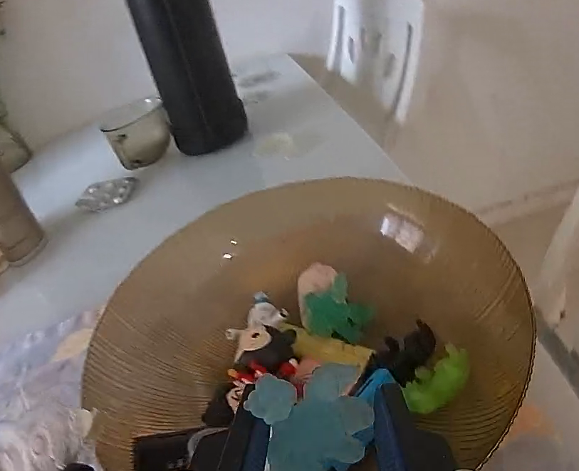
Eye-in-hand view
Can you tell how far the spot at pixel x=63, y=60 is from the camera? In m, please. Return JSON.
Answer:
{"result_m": 0.867}
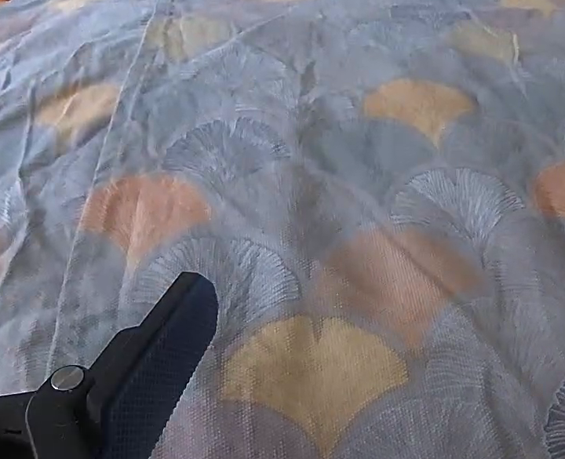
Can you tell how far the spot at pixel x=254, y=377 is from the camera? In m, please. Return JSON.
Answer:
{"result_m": 0.146}
